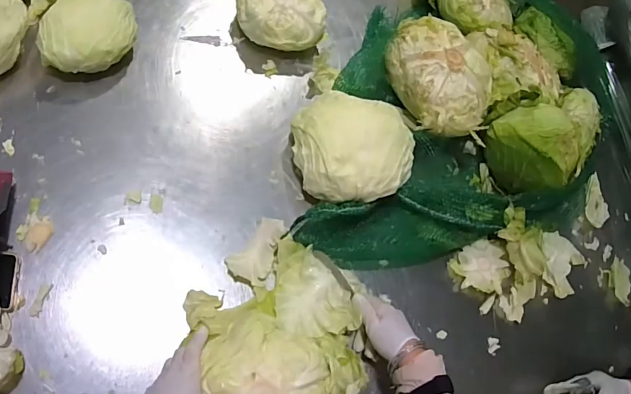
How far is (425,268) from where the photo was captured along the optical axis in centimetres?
68.1

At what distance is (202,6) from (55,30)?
27.2cm

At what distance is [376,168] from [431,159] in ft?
0.546

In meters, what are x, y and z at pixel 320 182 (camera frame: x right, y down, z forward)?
(0.007, -0.019, 0.596)

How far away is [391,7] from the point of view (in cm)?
87.3

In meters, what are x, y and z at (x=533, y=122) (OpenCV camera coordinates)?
(0.372, -0.123, 0.676)

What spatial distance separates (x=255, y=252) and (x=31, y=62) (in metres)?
0.490

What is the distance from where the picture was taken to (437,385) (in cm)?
46.2

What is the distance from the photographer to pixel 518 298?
0.700 meters

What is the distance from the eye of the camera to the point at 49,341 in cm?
46.7

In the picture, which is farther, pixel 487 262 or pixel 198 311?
pixel 487 262

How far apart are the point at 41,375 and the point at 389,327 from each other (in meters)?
0.446

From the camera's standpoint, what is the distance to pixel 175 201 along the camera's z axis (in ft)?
1.915

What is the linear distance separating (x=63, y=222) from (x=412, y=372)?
481 millimetres

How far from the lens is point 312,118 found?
1.996ft

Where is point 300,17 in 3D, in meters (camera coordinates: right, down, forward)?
(-0.018, -0.296, 0.691)

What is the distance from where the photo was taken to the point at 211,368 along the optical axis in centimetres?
44.4

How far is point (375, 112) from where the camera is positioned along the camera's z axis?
62.5 cm

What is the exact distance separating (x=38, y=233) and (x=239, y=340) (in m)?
0.307
